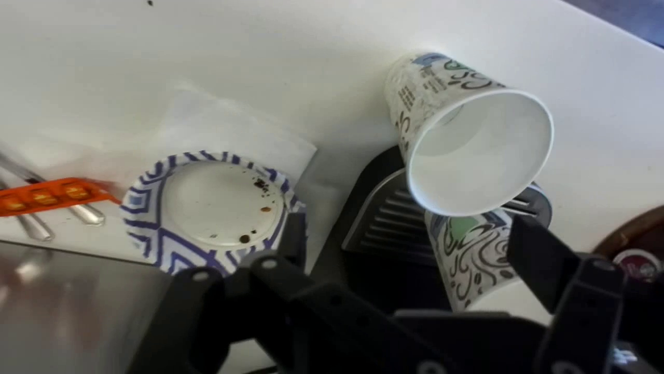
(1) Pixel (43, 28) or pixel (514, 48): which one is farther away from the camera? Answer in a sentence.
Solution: Out of pixel (43, 28) and pixel (514, 48), the one further from the camera is pixel (514, 48).
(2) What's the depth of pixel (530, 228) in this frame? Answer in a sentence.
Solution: From the lens, pixel (530, 228) is about 143 millimetres away.
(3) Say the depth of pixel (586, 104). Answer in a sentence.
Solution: Along the camera's viewing axis, pixel (586, 104) is 351 millimetres out.
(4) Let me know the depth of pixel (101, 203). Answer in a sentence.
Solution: The z-distance from the camera to pixel (101, 203) is 341 millimetres.
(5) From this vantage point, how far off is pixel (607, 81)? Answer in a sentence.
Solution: In this image, the depth of pixel (607, 81) is roughly 338 millimetres.
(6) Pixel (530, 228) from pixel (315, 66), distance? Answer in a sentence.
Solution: As the crow flies, pixel (530, 228) to pixel (315, 66) is 208 millimetres.
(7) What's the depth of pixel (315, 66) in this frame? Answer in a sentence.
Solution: In this image, the depth of pixel (315, 66) is roughly 296 millimetres.
